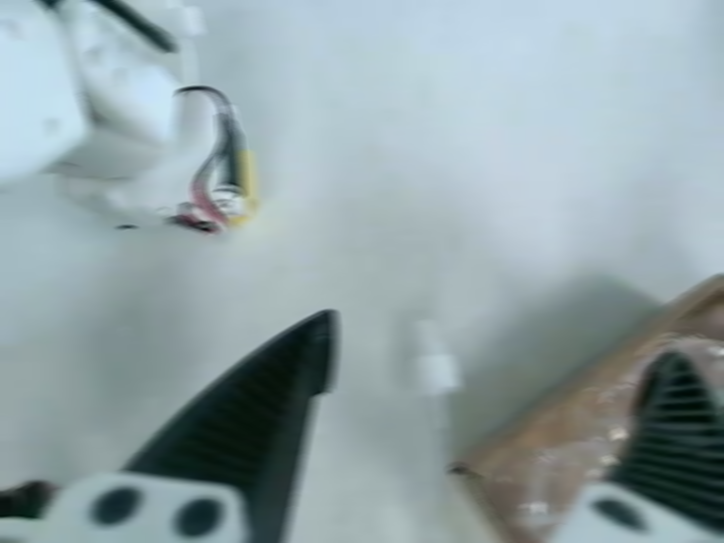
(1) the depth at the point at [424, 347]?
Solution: ~26.9cm.
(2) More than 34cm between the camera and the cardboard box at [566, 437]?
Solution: Nope.
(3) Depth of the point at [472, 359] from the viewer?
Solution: ~26.7cm.
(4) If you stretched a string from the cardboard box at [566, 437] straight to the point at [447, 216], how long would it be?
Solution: ~13.4cm.
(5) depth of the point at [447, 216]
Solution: ~30.0cm.
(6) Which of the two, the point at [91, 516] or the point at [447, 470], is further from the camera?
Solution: The point at [447, 470].
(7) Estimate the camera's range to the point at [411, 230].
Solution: ~29.5cm.
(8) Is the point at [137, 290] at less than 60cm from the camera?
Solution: Yep.
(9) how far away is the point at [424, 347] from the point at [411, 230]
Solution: ~7.0cm.
